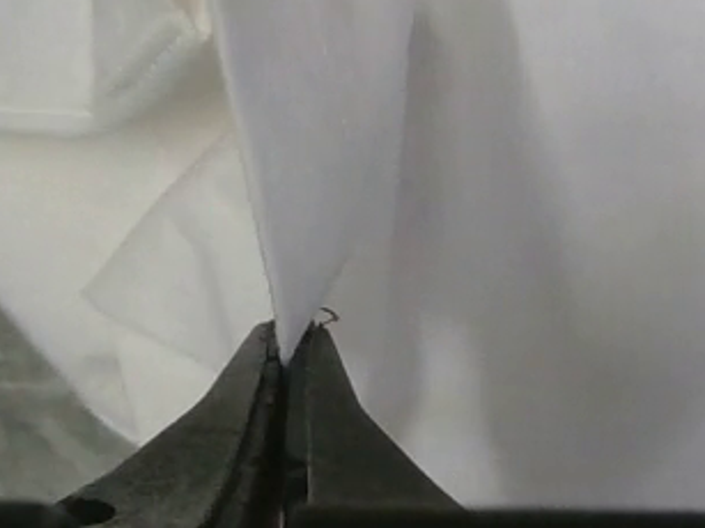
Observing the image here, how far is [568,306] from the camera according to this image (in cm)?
21.1

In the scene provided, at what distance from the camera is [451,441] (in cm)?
23.0

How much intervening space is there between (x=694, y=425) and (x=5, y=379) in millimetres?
177

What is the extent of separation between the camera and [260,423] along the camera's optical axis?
3.96 inches

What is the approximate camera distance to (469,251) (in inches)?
8.24

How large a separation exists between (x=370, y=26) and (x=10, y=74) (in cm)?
7.9

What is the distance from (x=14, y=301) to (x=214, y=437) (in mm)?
138

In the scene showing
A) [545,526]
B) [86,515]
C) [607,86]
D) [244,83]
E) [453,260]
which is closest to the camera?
[545,526]

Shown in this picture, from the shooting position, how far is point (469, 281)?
0.212 metres

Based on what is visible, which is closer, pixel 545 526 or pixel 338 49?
pixel 545 526

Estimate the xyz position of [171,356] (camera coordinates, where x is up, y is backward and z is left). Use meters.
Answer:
(-0.021, -0.202, 0.041)

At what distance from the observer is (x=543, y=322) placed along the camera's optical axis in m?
0.214

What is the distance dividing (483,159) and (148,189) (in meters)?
0.076

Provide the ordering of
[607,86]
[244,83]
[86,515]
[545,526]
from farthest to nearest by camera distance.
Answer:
[607,86], [244,83], [86,515], [545,526]

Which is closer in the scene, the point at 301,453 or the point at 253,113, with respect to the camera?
the point at 301,453

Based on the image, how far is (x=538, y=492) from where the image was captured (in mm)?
232

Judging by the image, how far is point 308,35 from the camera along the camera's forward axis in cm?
14.4

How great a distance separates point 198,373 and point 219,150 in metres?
0.049

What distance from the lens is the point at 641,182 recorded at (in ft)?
0.648

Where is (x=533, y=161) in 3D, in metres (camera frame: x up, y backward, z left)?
(0.022, -0.199, -0.040)

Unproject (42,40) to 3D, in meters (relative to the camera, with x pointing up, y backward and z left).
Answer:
(0.047, -0.186, 0.065)

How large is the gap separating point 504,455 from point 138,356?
0.307 ft

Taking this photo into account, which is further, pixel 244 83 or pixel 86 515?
pixel 244 83
